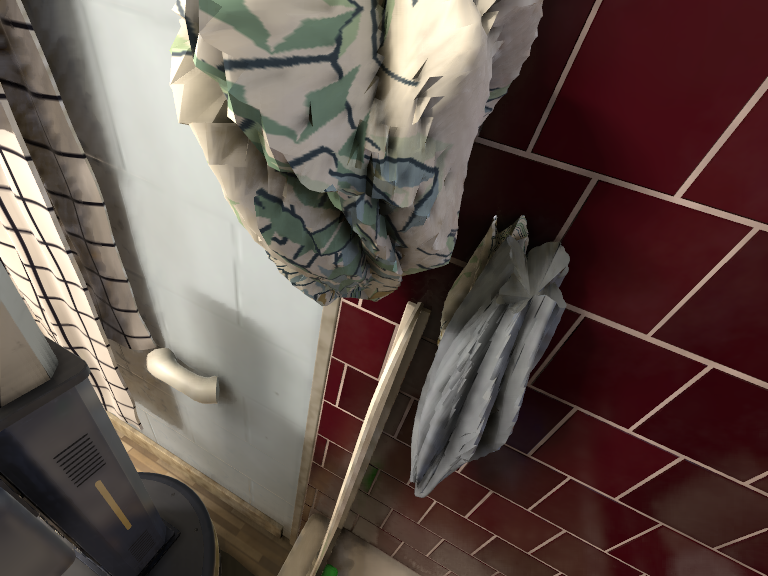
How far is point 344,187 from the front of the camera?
119 mm

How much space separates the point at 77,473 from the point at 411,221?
2.054ft

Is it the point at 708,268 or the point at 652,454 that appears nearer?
the point at 708,268

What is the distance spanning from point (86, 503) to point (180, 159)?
55.1 cm

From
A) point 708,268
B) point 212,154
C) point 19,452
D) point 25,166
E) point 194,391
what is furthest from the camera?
point 194,391

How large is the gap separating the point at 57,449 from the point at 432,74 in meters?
0.608

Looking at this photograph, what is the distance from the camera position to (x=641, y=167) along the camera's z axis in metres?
0.230

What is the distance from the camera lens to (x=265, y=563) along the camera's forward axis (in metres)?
0.963

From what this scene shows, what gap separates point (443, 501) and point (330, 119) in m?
0.632

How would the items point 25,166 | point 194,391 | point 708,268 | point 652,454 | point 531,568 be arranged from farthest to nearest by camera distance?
point 194,391 → point 531,568 → point 25,166 → point 652,454 → point 708,268

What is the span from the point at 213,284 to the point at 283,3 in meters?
0.506

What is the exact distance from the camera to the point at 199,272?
518mm

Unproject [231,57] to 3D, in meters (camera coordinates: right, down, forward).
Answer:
(-0.038, -0.058, 0.078)

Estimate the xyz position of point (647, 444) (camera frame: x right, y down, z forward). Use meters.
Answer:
(0.289, 0.172, 0.338)

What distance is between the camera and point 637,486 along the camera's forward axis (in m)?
0.371

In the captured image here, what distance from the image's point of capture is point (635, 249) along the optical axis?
25.6 centimetres

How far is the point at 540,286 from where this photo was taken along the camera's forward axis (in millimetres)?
215

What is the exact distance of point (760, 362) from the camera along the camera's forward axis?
0.260 m

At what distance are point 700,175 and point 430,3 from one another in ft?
0.780

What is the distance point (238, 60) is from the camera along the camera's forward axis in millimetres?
79

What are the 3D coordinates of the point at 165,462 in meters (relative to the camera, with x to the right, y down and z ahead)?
(-0.793, 0.633, 1.117)

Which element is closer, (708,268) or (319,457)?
(708,268)

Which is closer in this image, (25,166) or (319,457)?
(25,166)
